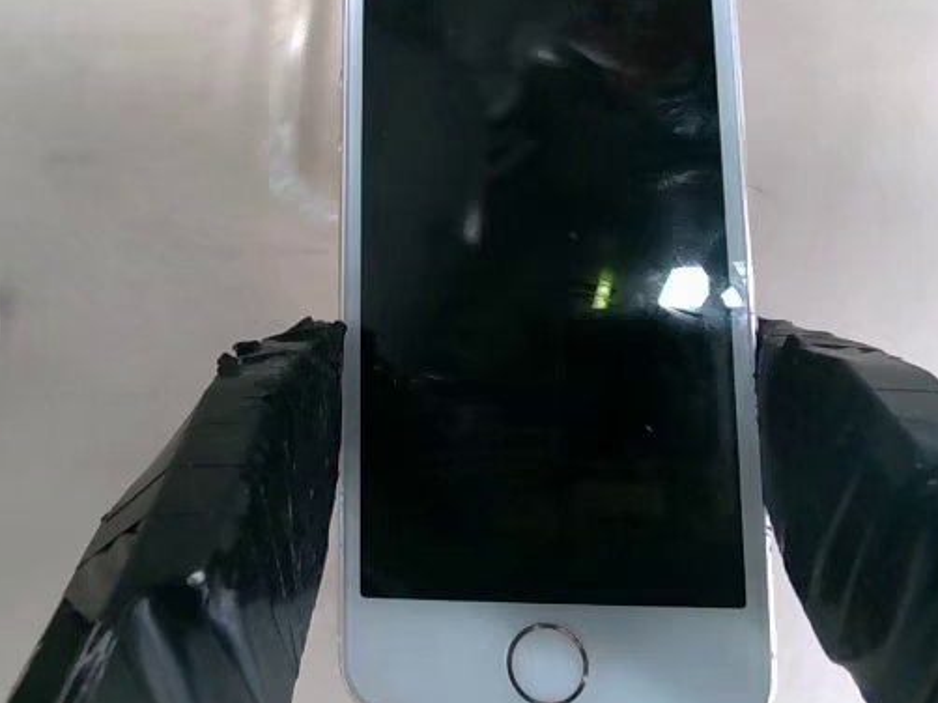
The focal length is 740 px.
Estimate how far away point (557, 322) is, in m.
0.095
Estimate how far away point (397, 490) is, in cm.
9.5
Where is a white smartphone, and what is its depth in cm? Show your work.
Position in the image: (542, 290)
Endpoints: (342, 294), (752, 294)
Apparent size = 752 - 342 = 410 px
Actual size ≈ 5.3 cm
Depth = focal length × actual size / apparent size = 740 × 5.3 / 410 = 9.6 cm
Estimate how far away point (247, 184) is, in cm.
11.8
